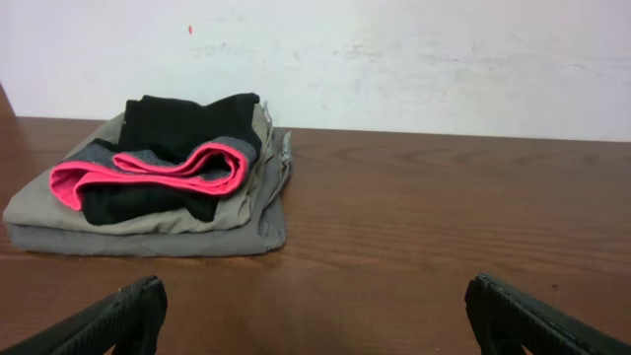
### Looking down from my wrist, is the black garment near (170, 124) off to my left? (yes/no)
yes

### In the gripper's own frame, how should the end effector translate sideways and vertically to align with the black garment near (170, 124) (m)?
Go 0.186 m to the left and 0.044 m down.

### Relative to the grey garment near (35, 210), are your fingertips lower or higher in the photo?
The fingertips are lower in the photo.

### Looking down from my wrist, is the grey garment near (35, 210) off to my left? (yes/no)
yes

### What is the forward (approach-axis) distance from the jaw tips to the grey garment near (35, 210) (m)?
Close to 0.188 m.

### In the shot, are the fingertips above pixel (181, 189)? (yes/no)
No.

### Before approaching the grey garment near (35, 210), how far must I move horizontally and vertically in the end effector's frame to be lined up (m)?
The in-plane displacement from the gripper axis to the grey garment near (35, 210) amounts to 0.272 m to the left and 0.090 m down.

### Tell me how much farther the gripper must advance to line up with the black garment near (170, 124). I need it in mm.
Still 315 mm.

